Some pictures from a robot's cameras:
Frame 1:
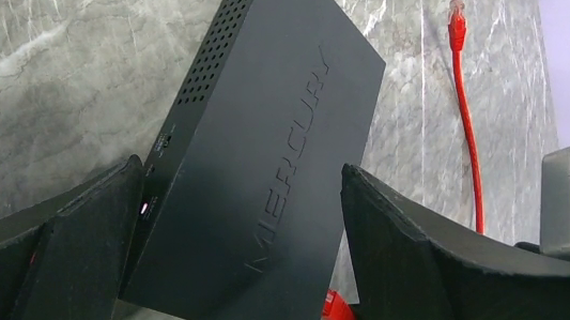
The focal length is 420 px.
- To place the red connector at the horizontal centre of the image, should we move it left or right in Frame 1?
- Left
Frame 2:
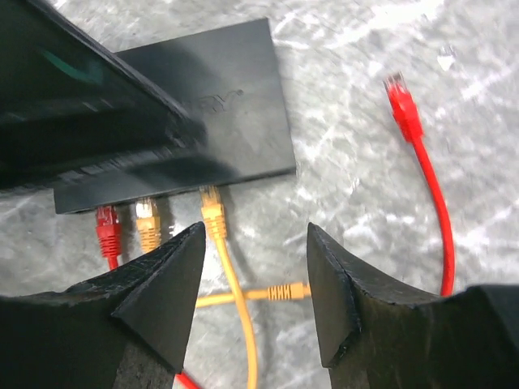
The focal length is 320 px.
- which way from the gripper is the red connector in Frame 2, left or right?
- Left
